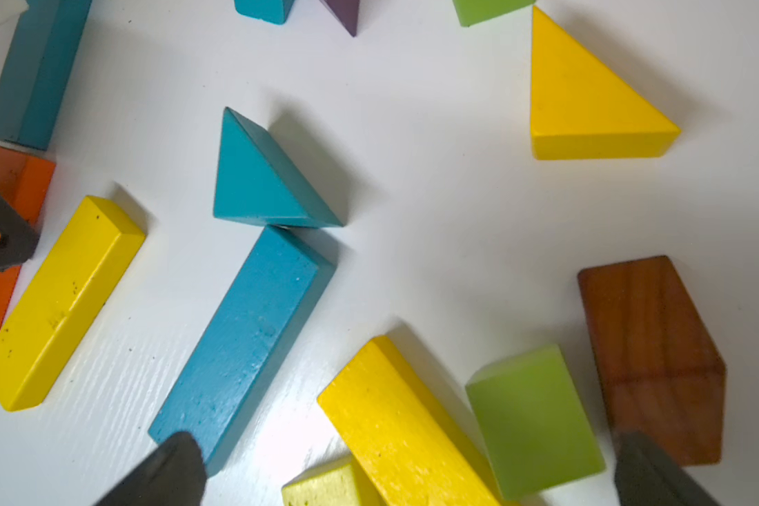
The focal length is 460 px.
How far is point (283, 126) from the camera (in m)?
0.202
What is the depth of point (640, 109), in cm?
13.6
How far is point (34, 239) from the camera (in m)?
0.223
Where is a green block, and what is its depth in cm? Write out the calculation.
Position in the image: (533, 423)
Edges: (484, 439), (582, 405)
Size in the image = sqrt((582 - 484)^2 + (439 - 405)^2) = 104 px
Real size ≈ 2.9 cm
Depth = focal length * real size / size in the image = 460 * 2.9 / 104 = 12.8 cm
